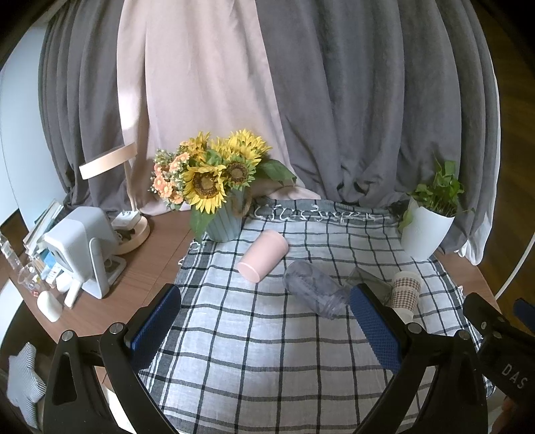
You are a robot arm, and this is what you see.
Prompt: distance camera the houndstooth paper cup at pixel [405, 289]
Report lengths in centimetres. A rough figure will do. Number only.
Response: 31

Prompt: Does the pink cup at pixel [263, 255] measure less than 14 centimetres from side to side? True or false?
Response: True.

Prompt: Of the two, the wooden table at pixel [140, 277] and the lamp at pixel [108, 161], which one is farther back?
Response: wooden table

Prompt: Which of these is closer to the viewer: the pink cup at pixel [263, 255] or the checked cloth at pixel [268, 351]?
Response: checked cloth

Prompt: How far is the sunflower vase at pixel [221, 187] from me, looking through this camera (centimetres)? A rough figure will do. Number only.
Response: 35

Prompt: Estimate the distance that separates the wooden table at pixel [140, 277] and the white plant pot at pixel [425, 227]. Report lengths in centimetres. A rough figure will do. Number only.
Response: 71

